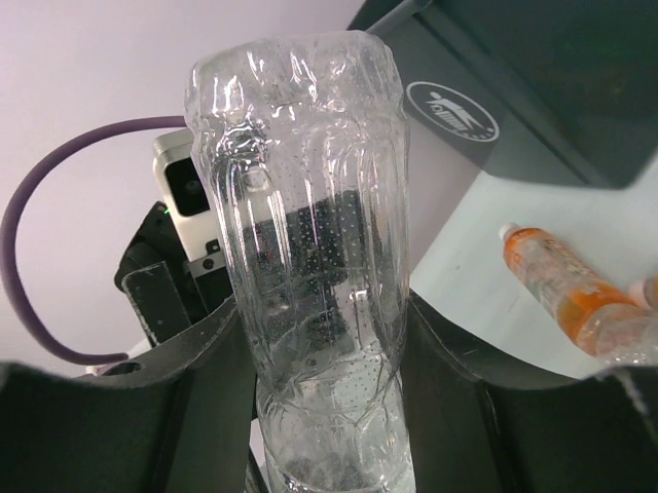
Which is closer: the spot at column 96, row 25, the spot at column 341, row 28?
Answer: the spot at column 96, row 25
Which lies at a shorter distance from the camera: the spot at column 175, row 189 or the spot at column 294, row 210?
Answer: the spot at column 294, row 210
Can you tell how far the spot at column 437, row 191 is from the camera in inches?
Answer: about 30.0 in
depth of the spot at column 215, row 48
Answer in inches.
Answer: about 23.9 in
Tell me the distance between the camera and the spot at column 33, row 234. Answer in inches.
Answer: about 23.5 in
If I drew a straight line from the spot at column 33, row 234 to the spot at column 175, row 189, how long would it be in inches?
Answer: about 20.5 in
